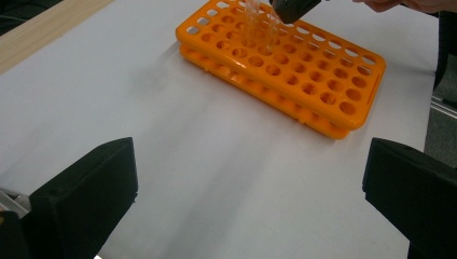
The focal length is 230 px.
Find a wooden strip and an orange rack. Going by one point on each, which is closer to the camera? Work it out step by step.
Wooden strip: at (23, 41), depth: about 35.2 cm
Orange rack: at (315, 78), depth: about 27.6 cm
Depths: 27.6 < 35.2
Closer: orange rack
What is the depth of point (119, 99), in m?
0.29
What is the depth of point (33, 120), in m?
0.27
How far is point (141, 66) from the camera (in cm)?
31.7
